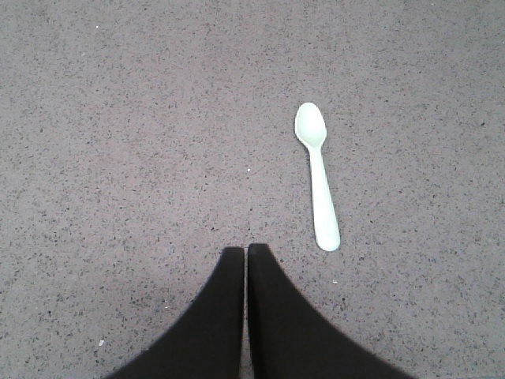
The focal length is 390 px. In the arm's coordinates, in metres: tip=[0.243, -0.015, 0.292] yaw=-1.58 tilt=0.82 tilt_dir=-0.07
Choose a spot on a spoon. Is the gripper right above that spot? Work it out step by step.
Spoon: pixel (309, 122)
Where the gripper would land: (220, 322)
Offset right in the image ≈ 0.086 m
Offset up in the image ≈ 0.193 m
Image right, in the arm's axes = (cos(yaw), sin(yaw)) = (cos(-1.58), sin(-1.58)) = (-0.009, -1.000)
Image up, in the arm's axes = (-sin(yaw), cos(yaw)) = (1.000, -0.009)
Move = offset right * image right + offset up * image up = 0.086 * (-0.009, -1.000) + 0.193 * (1.000, -0.009) = (0.192, -0.088) m
Goal = tip + move = (0.243, -0.015) + (0.192, -0.088) = (0.435, -0.103) m
Length of the move = sqrt(0.192^2 + (-0.088)^2) = 0.211 m
Lined up (within 0.02 m)? 0.211 >= 0.02, so no
